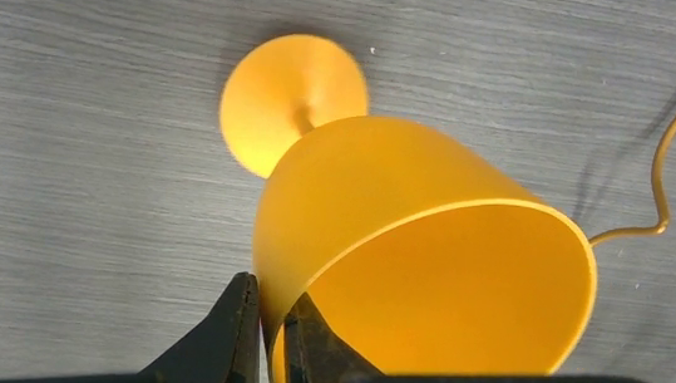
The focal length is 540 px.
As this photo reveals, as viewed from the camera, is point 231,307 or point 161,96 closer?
point 231,307

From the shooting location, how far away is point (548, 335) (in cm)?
14.6

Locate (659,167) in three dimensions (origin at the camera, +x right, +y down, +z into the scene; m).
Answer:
(0.175, -0.012, 0.314)

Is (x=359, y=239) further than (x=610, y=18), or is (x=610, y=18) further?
(x=610, y=18)

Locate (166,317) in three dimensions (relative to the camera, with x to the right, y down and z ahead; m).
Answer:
(-0.109, 0.079, 0.331)

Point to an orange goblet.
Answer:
(381, 241)

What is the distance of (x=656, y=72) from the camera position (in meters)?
0.312

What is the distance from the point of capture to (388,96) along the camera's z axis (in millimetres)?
295

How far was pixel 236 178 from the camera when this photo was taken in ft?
0.988

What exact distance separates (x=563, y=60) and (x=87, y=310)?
310 millimetres

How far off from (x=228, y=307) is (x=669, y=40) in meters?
0.292

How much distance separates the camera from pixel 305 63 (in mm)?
272

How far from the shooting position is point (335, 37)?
279 mm

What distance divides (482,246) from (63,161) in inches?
8.90

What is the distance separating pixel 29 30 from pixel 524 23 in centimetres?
24.7

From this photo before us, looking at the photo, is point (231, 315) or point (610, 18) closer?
point (231, 315)

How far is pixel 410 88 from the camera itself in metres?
0.295

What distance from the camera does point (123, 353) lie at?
33.8 centimetres
